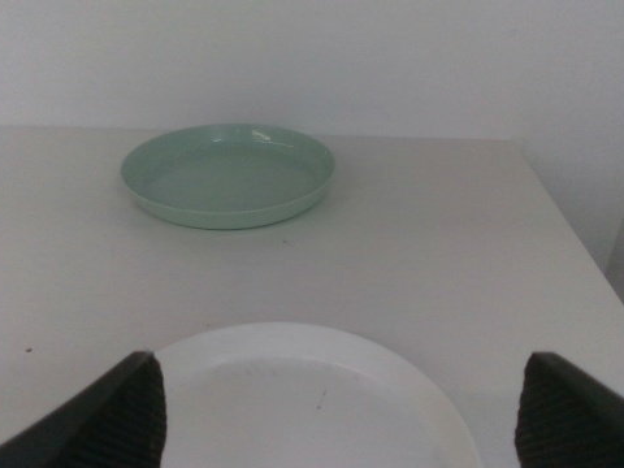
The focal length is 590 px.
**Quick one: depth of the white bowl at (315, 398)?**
I'd say 320 millimeters.

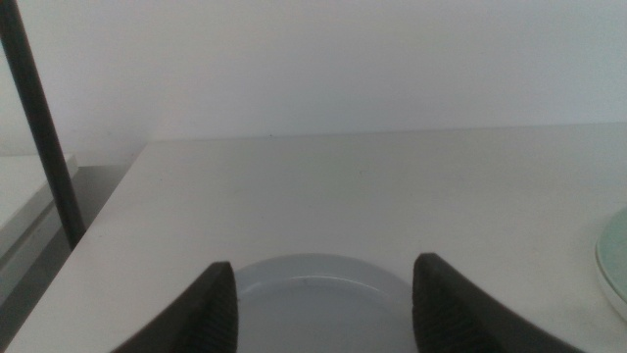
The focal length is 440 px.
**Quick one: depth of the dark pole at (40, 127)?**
I'd say 396 millimeters.

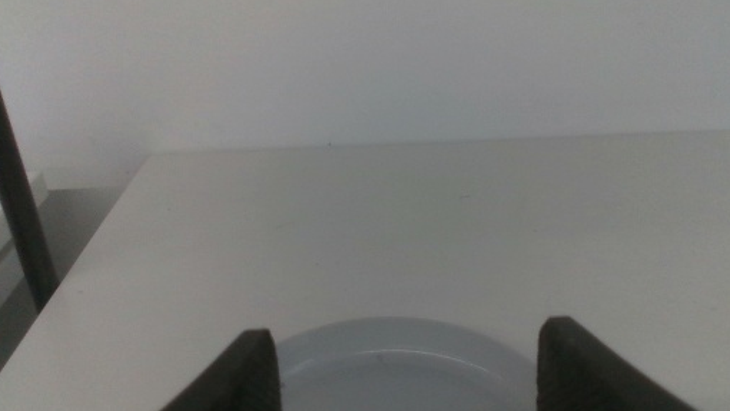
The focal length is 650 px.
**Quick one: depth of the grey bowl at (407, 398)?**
I'd say 343 millimeters.

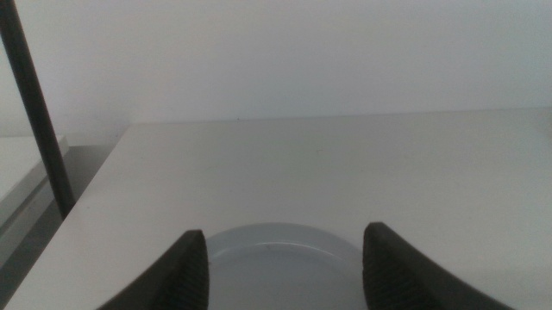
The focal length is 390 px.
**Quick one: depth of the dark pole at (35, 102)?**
I'd say 393 millimeters.

